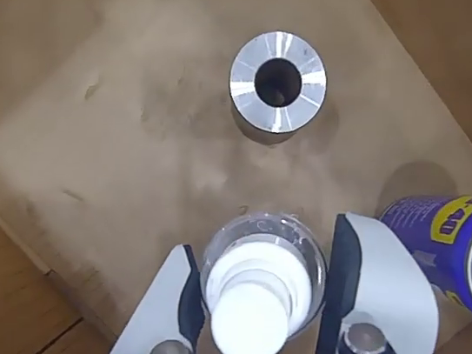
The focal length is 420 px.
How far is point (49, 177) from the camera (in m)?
0.220
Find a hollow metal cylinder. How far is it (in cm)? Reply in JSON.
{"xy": [262, 69], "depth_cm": 17.2}
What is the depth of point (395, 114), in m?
0.229
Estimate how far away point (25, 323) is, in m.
0.182
